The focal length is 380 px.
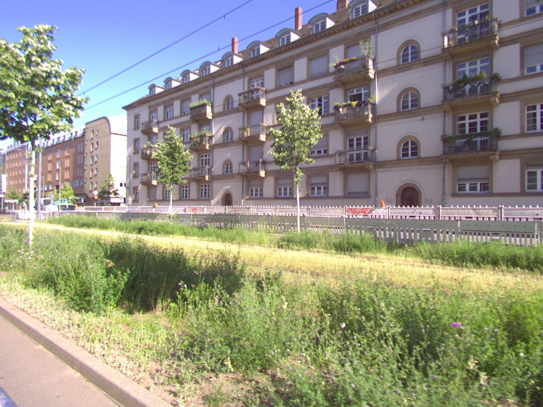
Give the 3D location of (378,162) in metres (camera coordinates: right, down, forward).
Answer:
(7.50, -2.80, 26.12)

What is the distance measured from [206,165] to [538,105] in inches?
1224

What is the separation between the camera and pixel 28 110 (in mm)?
8281

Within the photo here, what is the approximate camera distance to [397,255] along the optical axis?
1166 centimetres

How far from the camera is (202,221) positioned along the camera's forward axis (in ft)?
71.5

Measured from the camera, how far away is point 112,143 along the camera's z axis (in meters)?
75.3

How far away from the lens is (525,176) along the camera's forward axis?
20.1 metres

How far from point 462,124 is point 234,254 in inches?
705

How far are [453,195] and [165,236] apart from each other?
55.7 ft

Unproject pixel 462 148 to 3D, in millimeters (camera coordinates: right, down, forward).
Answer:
(11537, -3218, 22323)

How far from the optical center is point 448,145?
898 inches

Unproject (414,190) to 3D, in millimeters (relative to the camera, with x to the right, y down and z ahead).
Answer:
(9502, -821, 24569)

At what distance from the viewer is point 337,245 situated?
41.6ft

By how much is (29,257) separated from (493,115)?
75.2ft

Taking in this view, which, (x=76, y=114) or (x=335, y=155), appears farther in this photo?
(x=335, y=155)

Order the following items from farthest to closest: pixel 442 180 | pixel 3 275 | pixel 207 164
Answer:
1. pixel 207 164
2. pixel 442 180
3. pixel 3 275

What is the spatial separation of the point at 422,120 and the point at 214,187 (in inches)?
863

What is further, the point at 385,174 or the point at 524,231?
the point at 385,174

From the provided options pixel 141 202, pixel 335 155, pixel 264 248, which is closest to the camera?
pixel 264 248

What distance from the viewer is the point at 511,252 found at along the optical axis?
920 centimetres

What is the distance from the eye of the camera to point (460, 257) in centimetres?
992

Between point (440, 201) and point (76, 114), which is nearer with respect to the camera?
point (76, 114)

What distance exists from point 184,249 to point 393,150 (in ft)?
56.5
